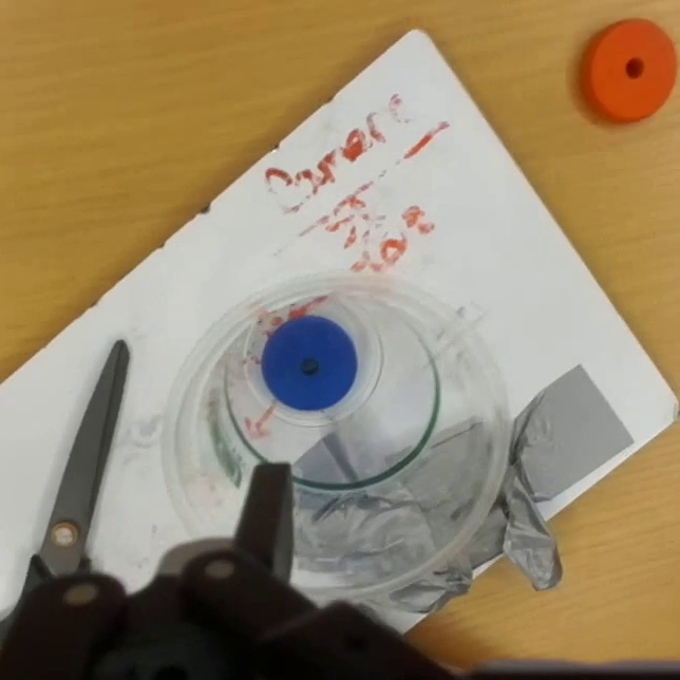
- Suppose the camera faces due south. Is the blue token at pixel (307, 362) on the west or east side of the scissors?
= west
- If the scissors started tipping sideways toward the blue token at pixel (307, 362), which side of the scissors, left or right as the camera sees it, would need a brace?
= right
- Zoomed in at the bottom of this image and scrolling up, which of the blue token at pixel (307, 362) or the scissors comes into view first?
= the scissors
